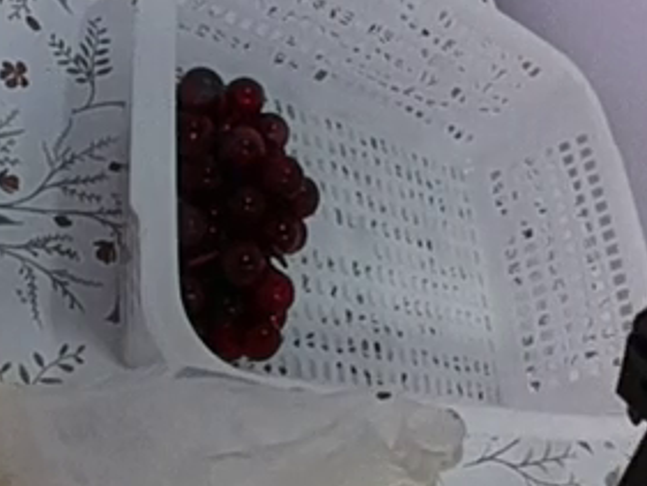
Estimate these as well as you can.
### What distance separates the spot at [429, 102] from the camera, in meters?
Maybe 0.508 meters.

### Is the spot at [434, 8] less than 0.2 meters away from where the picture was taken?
Nope.

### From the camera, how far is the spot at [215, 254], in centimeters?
33.1 centimeters.

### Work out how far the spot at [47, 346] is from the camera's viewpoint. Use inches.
Roughly 12.4 inches.

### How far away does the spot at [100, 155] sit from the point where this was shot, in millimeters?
Close to 372 millimeters.

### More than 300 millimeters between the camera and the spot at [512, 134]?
Yep.

